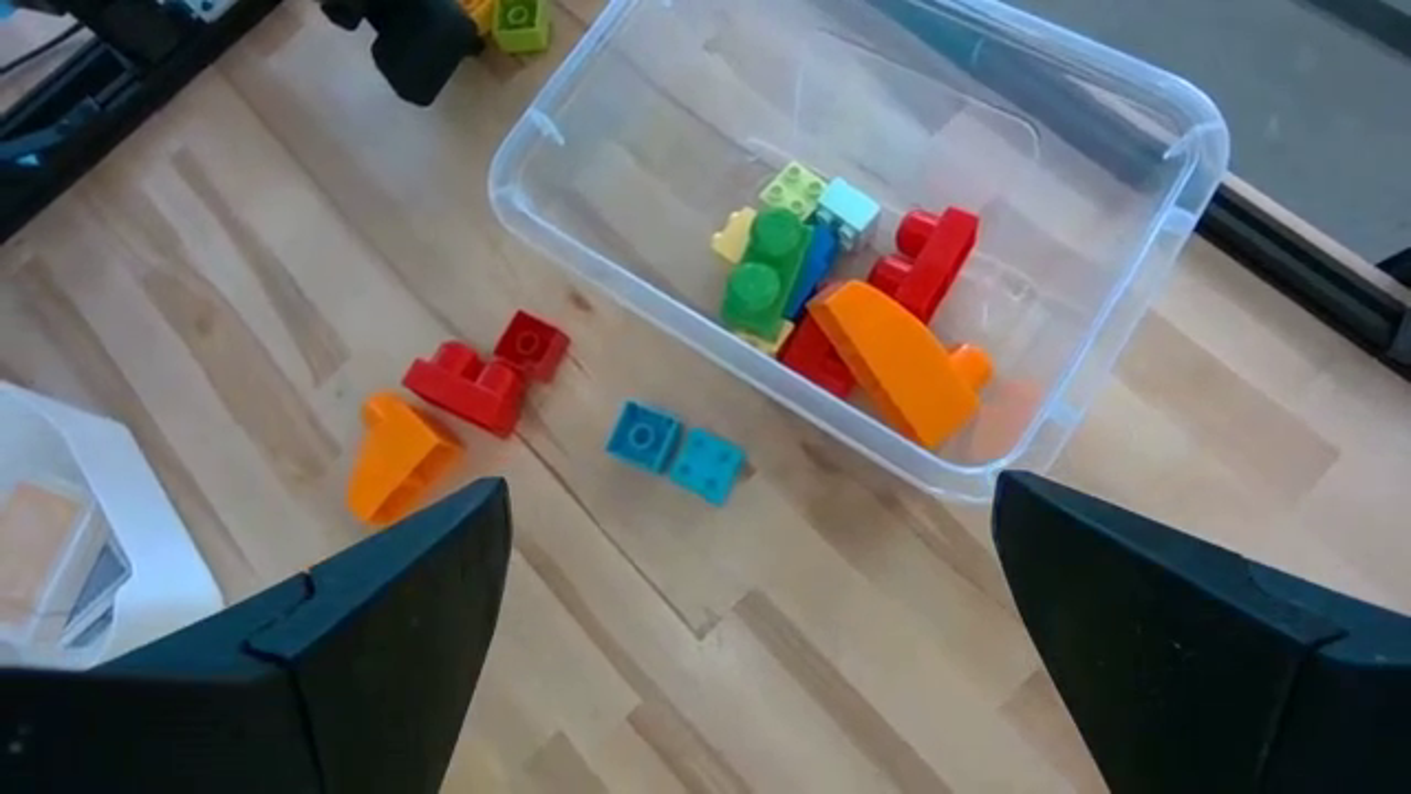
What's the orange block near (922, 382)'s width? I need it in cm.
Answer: Close to 5 cm.
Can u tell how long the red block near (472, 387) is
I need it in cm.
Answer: Around 7 cm, longest side.
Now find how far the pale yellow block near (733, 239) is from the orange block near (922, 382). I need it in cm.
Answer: Straight line: 13 cm.
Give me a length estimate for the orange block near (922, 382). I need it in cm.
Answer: I'd say 10 cm.
